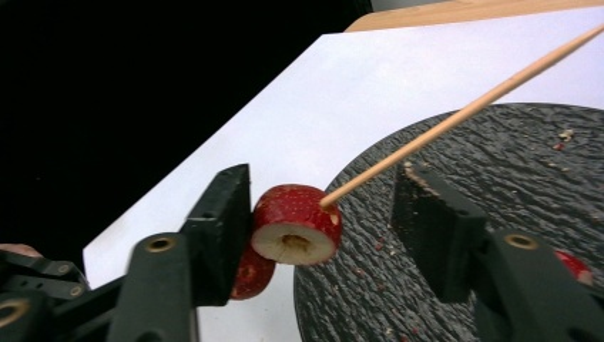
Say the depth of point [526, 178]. It's roughly 175mm from the lens.
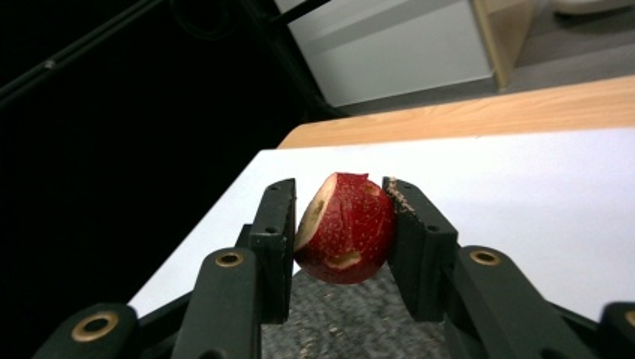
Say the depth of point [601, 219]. It's roughly 212mm from the lens.
